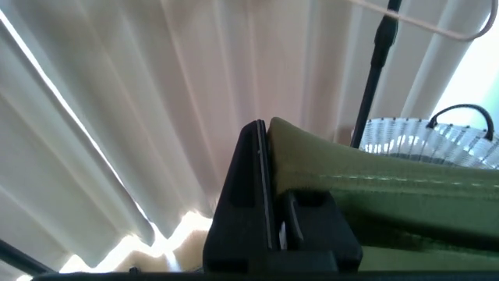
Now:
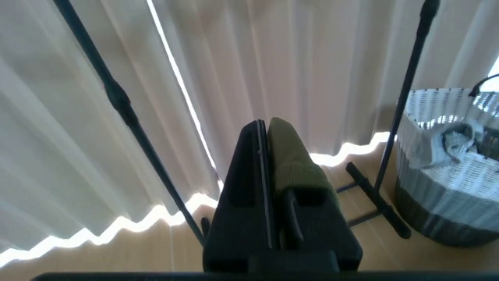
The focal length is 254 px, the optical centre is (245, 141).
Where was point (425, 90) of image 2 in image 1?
[382, 120]
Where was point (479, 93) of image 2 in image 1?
[437, 125]
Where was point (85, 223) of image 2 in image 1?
out of view
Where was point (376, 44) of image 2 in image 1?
[329, 63]
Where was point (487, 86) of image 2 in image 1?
[443, 118]
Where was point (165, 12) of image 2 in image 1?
[35, 15]
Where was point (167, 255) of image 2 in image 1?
out of view
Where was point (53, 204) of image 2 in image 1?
out of view
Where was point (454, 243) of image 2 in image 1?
out of view
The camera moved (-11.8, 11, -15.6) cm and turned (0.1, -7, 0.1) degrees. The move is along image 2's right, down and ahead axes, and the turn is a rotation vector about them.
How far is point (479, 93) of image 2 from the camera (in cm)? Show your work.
Match in image 1: (437, 125)
Lens distortion: too large to triangulate
Depth by eye: about 81.0 cm
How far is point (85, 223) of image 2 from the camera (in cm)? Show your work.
Match in image 1: out of view, so can't triangulate
Depth by eye: about 109.2 cm
